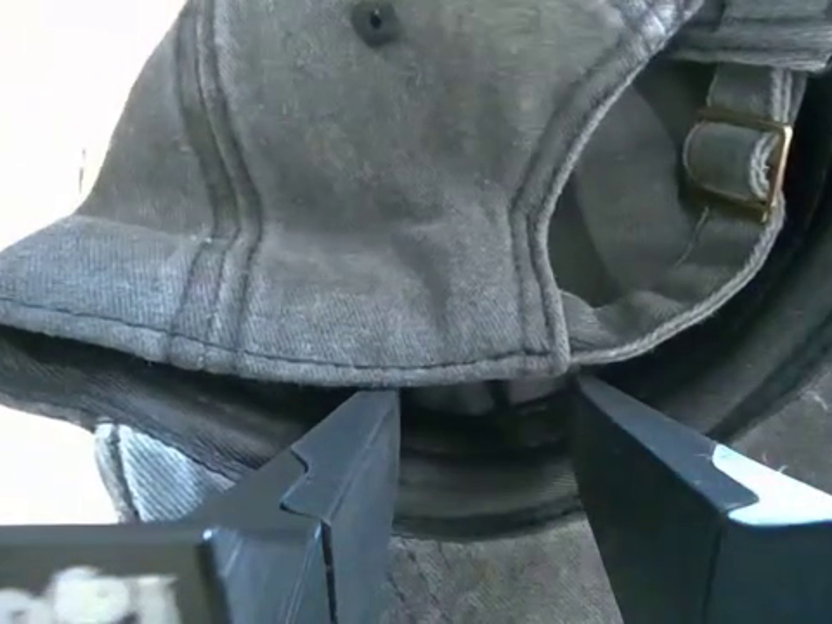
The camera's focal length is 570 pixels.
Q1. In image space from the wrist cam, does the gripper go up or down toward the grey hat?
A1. up

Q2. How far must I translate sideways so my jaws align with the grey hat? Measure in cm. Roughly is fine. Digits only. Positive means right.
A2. -2

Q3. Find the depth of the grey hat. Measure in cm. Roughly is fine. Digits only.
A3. 10

